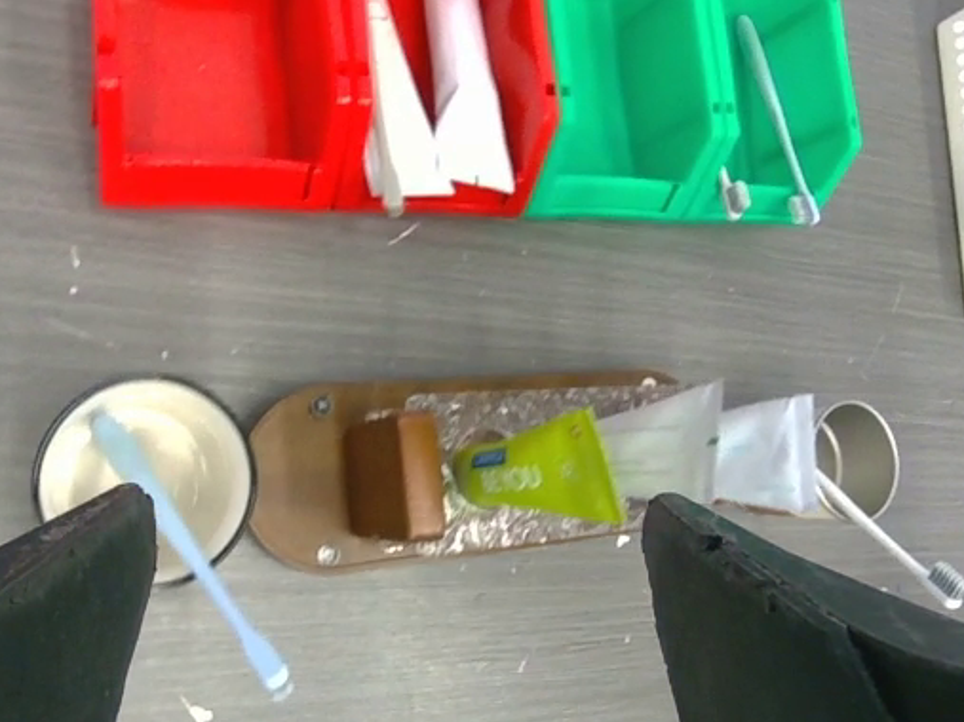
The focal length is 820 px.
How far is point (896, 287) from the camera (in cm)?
66.3
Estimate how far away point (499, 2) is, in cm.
48.1
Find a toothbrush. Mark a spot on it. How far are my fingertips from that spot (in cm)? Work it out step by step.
Where the fingertips would meet: at (396, 499), depth ~ 14.9 cm
Toothbrush: at (116, 443), depth ~ 34.0 cm
Forward = object depth - fingertip depth = 34.0 - 14.9 = 19.1 cm
Right of the fingertips ~ -11.9 cm
Down from the fingertips ~ 0.0 cm
Straight-line distance = sqrt(forward**2 + right**2 + down**2) = sqrt(19.1**2 + (-11.9)**2 + 0.0**2) = 22.5 cm
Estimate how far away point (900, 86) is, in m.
0.690
